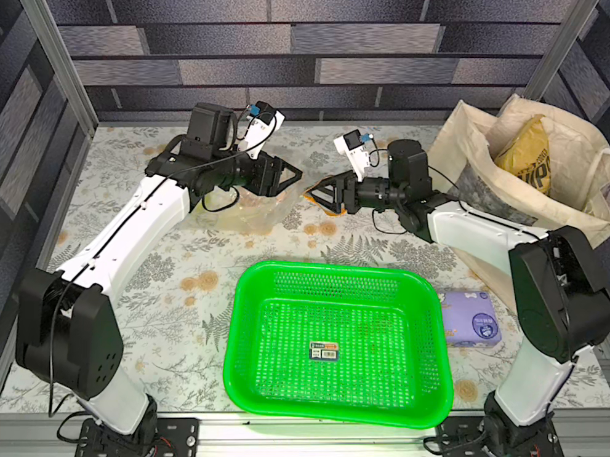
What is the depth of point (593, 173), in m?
0.82
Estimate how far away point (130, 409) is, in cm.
62.2
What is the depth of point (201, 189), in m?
0.62
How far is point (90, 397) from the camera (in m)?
0.47
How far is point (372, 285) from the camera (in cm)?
87.4
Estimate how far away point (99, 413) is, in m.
0.58
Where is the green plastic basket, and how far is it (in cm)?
(364, 342), 86.2 cm
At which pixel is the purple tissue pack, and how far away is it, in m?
(471, 317), 0.831 m
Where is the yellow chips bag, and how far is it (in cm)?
(527, 155), 84.0 cm
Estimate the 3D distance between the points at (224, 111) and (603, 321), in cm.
53.9
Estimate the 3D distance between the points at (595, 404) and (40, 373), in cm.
90.4
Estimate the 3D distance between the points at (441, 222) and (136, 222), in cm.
43.5
